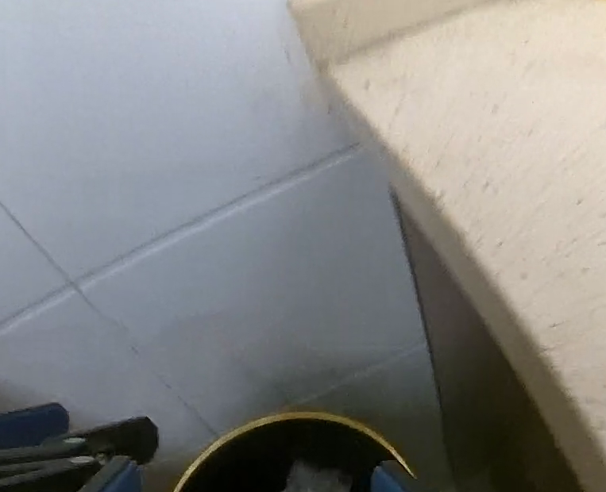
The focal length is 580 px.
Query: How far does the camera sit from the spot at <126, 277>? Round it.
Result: roughly 40 centimetres
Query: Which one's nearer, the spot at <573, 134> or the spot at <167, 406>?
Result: the spot at <573, 134>
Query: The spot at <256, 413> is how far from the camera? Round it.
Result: roughly 55 centimetres
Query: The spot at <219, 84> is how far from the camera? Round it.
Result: roughly 33 centimetres
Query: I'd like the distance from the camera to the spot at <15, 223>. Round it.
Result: roughly 34 centimetres
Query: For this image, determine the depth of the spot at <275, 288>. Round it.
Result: roughly 45 centimetres
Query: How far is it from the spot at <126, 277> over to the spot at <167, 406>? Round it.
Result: roughly 16 centimetres
